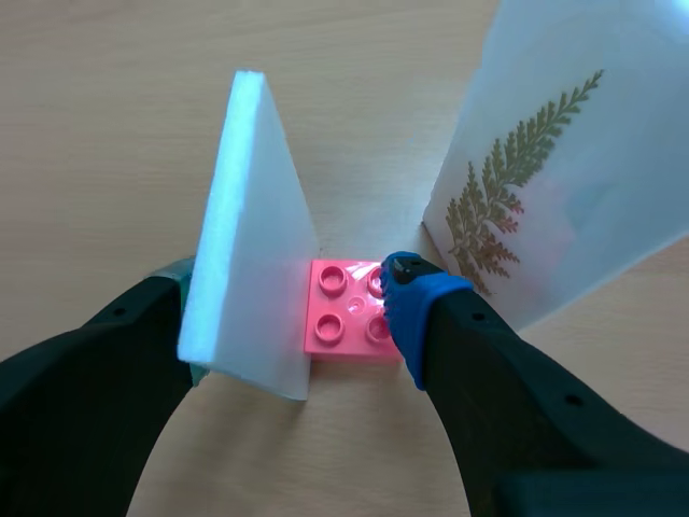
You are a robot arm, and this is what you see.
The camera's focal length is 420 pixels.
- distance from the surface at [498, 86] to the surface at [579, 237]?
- Roughly 3.8 cm.
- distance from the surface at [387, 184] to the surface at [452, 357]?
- Roughly 12.2 cm.
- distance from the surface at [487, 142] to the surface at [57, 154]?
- Roughly 19.8 cm.
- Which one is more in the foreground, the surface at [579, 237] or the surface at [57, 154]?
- the surface at [579, 237]
